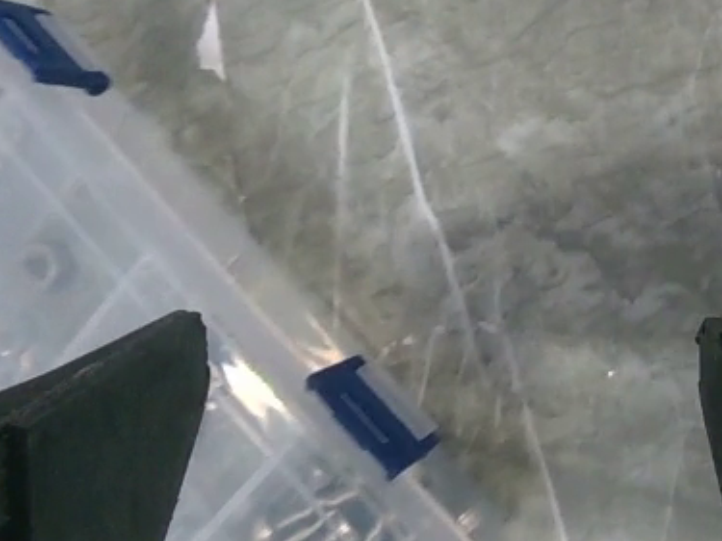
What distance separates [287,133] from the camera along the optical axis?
0.714 feet

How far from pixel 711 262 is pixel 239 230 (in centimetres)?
12.0

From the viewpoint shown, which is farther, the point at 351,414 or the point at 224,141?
the point at 224,141

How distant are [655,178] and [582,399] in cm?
5.4

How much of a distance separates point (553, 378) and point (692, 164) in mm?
59

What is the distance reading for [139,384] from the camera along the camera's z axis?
0.415ft

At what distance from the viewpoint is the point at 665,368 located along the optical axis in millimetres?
182

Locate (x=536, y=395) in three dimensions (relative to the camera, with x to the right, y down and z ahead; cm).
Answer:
(4.2, 3.0, 19.6)

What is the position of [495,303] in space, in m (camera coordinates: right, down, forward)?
(0.033, 0.008, 0.198)

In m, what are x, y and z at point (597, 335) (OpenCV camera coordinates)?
(0.055, 0.015, 0.188)

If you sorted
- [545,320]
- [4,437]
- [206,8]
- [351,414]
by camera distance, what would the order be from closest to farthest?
[4,437] → [351,414] → [545,320] → [206,8]

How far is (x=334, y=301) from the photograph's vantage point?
21.6 centimetres

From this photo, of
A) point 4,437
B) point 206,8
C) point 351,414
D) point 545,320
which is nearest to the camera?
point 4,437

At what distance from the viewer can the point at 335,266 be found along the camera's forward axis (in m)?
0.215

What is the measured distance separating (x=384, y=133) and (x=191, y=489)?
0.357ft

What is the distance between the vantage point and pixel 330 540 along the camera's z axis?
22.0 cm

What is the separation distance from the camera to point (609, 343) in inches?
7.38

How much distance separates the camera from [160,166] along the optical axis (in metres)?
0.234

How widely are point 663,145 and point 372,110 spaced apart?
0.071 meters

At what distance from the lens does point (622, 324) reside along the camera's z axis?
18.6 centimetres

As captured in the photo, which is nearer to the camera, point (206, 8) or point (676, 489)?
point (676, 489)

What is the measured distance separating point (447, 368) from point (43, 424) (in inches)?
4.66

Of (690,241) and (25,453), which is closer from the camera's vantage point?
(25,453)
